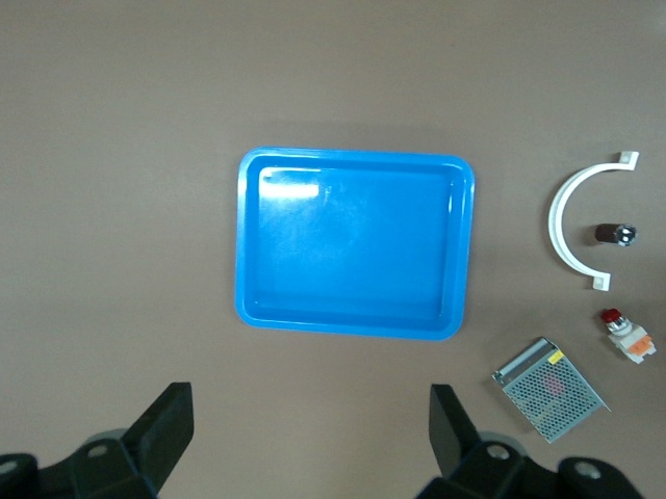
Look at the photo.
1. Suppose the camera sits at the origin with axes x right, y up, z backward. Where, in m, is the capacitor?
(0.376, 0.027, -0.542)
